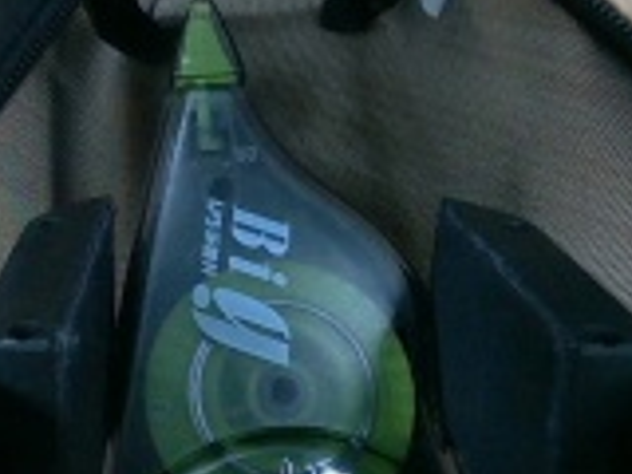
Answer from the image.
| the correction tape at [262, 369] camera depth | 8.4 cm |
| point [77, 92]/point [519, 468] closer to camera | Point [519, 468] |
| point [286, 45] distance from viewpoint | 17.9 cm |
